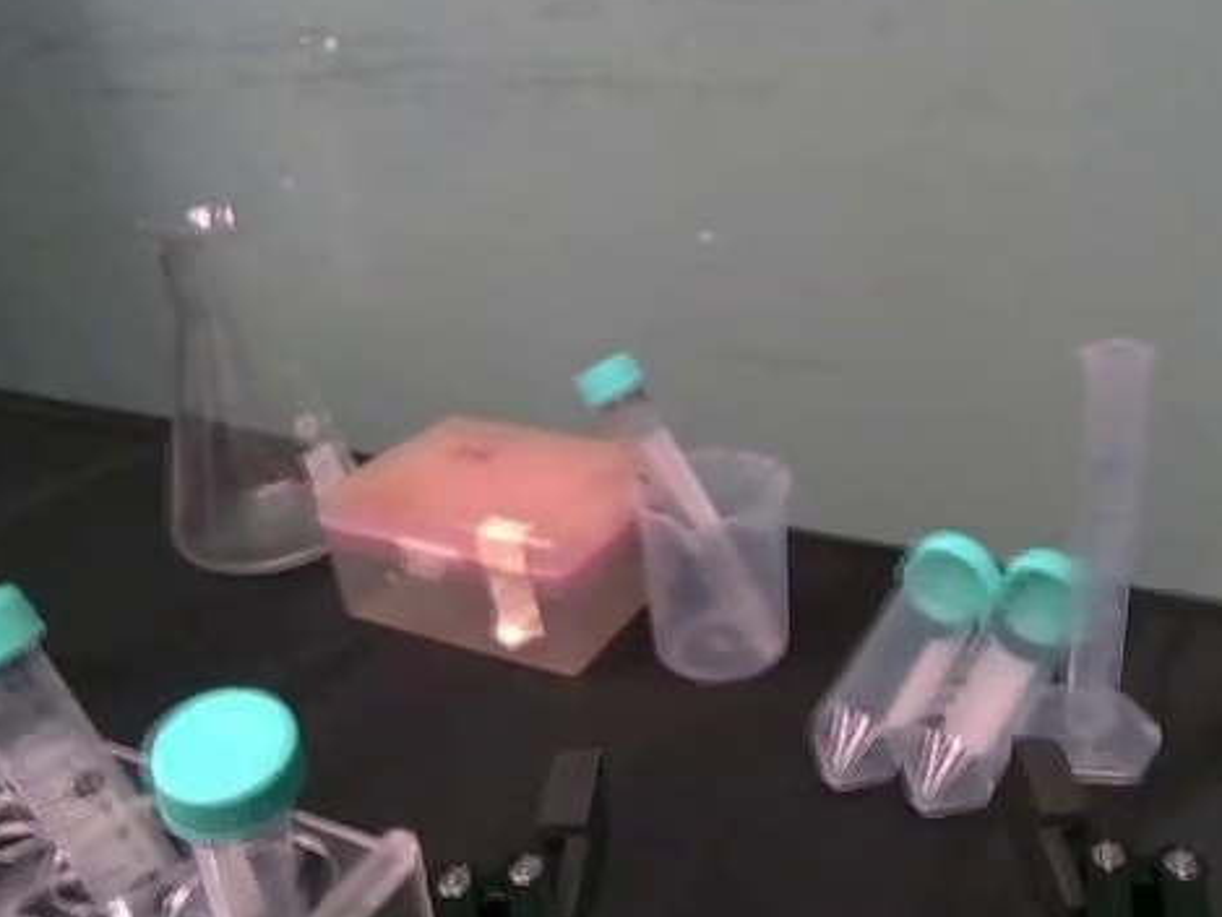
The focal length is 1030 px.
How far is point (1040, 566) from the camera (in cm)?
37.1
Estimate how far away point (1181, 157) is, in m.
0.60
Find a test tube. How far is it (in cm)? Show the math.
Pixel: (949, 584)
Opposite edges: (865, 641), (940, 684)
Size in pixels = √((940 - 865)² + (684 - 641)²) = 86 px
Physical size ≈ 3.1 cm
Distance = focal length · physical size / size in pixels = 1030 · 3.1 / 86 = 37.1 cm
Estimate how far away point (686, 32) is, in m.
0.69
